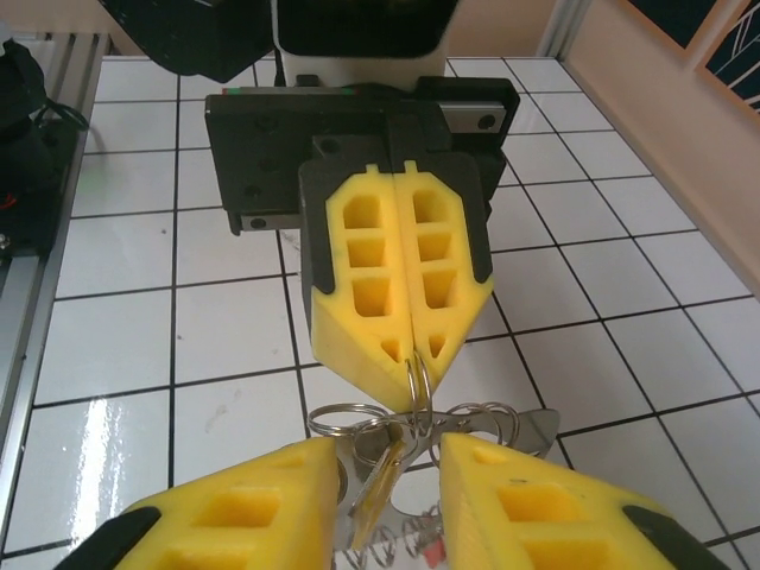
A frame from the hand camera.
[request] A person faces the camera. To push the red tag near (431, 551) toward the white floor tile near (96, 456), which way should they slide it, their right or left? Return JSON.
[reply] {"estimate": "right"}
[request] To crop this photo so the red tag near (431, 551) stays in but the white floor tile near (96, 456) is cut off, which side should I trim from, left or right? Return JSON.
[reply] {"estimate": "left"}
